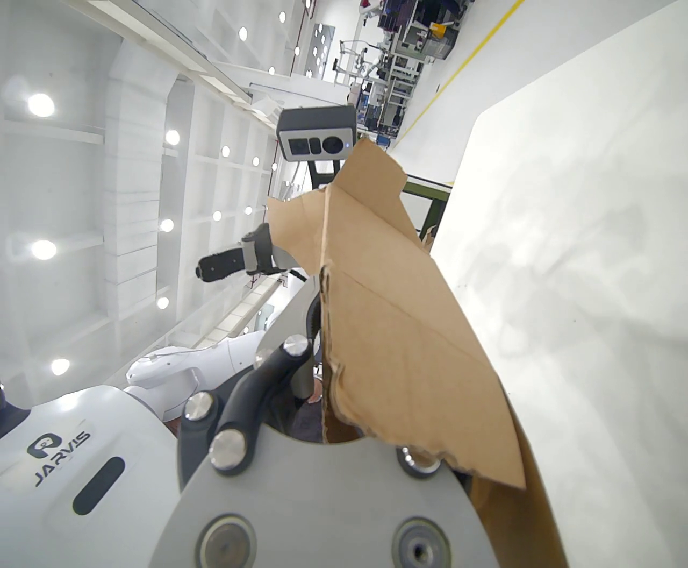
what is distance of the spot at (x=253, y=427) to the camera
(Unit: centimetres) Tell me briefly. The depth of the spot at (x=253, y=427) is 6.2 centimetres.
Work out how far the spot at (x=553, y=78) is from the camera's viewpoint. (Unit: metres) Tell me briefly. The spot at (x=553, y=78) is at a depth of 0.324 metres.
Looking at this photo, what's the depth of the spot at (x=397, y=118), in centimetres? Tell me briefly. From the lens, the spot at (x=397, y=118) is about 559.5 centimetres away.
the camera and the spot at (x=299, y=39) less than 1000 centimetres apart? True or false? True.
